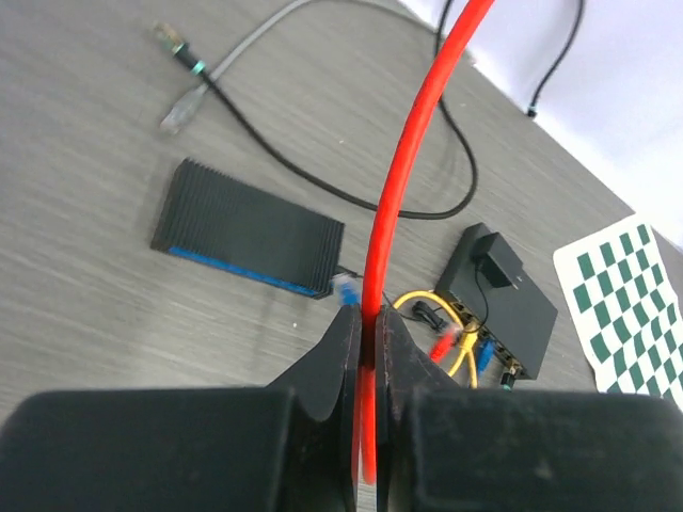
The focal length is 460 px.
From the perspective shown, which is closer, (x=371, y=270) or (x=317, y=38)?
(x=371, y=270)

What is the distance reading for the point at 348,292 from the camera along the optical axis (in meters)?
0.403

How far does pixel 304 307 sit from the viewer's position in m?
0.394

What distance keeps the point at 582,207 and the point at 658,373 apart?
0.299 meters

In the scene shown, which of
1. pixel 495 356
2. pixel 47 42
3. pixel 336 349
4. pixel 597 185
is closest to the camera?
pixel 336 349

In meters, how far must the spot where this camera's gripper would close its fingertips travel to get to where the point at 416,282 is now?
0.327

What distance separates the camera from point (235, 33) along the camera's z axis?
0.419 meters

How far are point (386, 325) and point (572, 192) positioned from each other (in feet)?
2.182

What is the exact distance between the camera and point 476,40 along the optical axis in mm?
589

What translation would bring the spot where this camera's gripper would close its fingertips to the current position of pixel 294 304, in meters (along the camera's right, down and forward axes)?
(-0.046, 0.022, 0.240)

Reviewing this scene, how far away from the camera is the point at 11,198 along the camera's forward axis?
30.2cm

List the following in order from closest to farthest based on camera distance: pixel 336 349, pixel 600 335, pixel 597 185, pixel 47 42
pixel 336 349 → pixel 47 42 → pixel 600 335 → pixel 597 185

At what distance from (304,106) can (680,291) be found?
31.17 inches

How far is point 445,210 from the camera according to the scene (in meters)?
0.516

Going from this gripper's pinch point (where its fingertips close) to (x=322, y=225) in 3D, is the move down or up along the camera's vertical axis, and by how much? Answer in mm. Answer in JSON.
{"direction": "up", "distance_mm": 44}

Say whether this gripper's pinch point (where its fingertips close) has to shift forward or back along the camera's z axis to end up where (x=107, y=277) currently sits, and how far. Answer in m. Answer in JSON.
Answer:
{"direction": "forward", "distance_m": 0.171}

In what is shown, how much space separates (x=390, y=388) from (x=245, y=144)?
0.353 m

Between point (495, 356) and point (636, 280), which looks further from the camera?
point (636, 280)

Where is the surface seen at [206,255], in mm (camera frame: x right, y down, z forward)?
(-95, 0, 334)

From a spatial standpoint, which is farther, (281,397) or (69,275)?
(69,275)

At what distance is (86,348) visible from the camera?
12.01 inches

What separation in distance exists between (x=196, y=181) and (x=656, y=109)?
0.620m

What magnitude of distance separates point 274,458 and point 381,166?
0.458 m

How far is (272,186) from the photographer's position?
40.5 cm

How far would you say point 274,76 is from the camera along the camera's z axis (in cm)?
43.2

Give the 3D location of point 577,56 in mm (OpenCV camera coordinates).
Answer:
(303, -257, 567)

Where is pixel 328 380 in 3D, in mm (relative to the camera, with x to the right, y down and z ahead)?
(-2, 23, 84)
